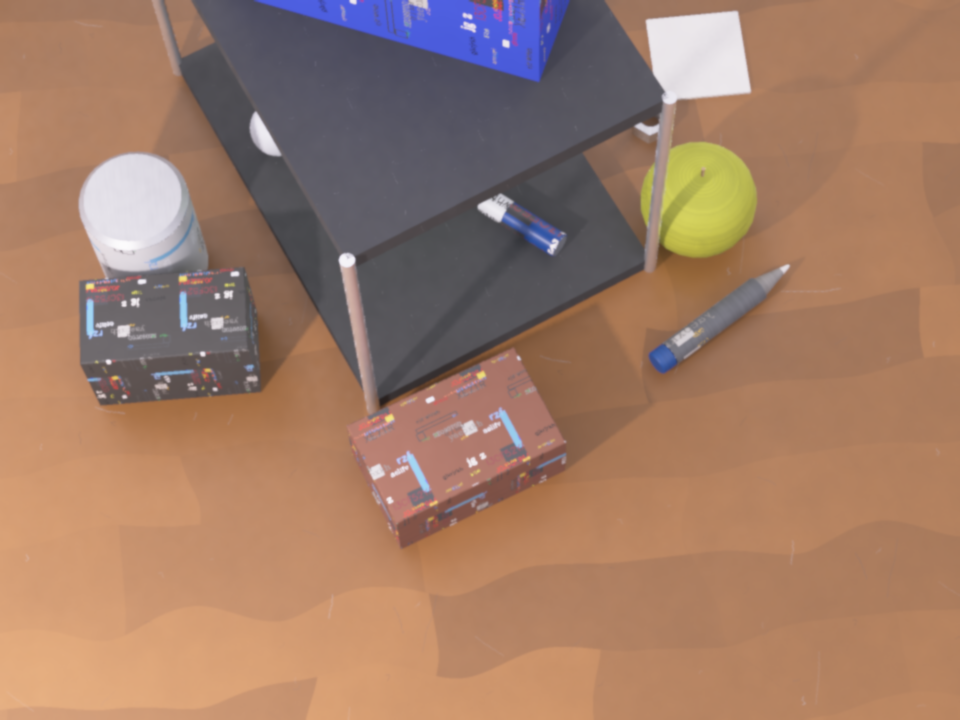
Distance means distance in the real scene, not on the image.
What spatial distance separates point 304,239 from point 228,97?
0.130 meters

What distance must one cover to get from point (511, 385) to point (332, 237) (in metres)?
0.215

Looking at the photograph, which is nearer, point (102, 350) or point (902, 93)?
point (102, 350)

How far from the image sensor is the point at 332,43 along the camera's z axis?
139.2cm

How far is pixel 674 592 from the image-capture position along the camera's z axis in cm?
151.0

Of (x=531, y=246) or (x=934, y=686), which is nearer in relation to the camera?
(x=934, y=686)

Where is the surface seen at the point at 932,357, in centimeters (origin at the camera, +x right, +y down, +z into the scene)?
(31.8, -0.2, 157.1)

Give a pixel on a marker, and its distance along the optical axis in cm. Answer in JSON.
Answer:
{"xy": [714, 320], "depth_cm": 156.6}

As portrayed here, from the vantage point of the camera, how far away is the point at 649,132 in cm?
162.8

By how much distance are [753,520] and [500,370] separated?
202 millimetres

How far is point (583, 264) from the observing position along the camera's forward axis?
158.8cm

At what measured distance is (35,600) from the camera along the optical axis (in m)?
1.517

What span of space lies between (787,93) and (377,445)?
422 mm

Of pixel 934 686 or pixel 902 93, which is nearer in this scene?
pixel 934 686

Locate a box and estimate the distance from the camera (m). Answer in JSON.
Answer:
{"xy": [169, 336], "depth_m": 1.504}

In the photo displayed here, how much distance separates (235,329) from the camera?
1.505 metres

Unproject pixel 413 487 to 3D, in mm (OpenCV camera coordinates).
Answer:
(-44, 84, 1482)

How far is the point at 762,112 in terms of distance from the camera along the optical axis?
5.407 ft

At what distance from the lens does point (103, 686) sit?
149.3cm
